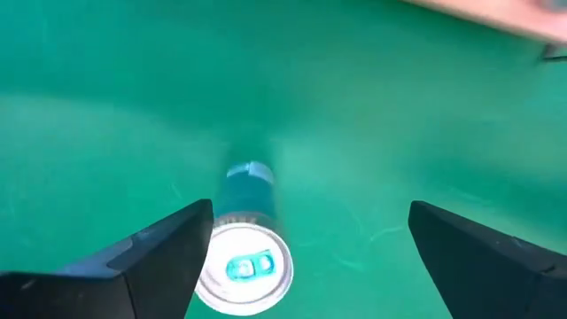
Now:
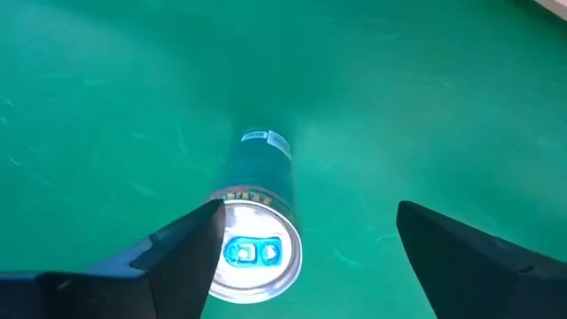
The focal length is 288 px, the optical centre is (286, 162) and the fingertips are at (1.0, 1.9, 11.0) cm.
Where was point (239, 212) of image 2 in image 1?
[231, 235]
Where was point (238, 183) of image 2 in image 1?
[227, 212]
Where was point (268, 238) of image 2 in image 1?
[261, 252]
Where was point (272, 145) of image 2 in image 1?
[254, 175]
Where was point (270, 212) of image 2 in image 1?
[258, 229]
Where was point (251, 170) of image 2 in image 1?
[237, 199]
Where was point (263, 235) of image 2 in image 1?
[256, 250]
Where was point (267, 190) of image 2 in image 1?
[253, 212]
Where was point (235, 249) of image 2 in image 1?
[235, 267]
